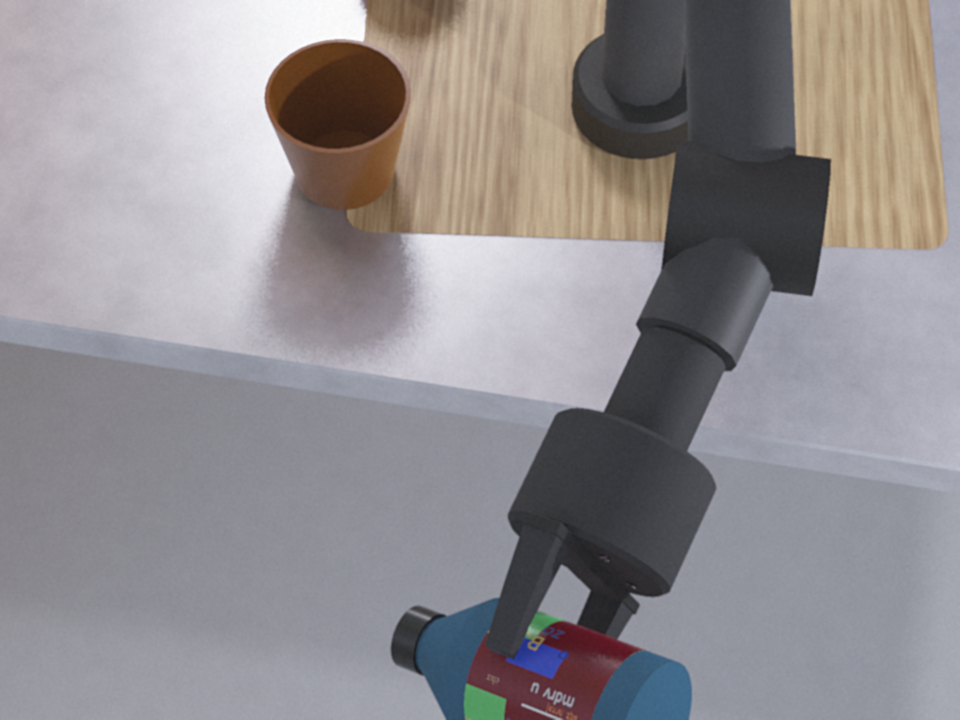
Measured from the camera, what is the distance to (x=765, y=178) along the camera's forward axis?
3.374 ft

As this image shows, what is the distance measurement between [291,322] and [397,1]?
264 millimetres

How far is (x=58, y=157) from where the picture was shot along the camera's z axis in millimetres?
1417

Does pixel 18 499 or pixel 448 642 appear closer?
pixel 448 642

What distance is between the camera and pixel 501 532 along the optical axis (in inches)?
82.79

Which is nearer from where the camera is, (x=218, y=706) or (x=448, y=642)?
(x=448, y=642)

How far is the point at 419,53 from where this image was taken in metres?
1.461

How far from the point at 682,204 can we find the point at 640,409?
0.323 feet

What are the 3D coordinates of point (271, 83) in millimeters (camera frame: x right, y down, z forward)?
(-127, -168, 1351)

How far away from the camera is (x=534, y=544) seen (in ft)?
3.175

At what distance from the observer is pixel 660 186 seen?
1401mm

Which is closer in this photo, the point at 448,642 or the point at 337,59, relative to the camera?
the point at 448,642

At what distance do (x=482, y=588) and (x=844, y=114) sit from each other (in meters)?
0.777

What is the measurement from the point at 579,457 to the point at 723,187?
0.146 meters

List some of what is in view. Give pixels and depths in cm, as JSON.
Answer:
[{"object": "cup", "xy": [339, 114], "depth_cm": 141.1}]

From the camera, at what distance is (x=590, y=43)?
1421 mm

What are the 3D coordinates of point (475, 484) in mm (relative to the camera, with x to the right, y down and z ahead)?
(-4, 120, 2131)

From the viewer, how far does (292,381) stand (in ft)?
4.427
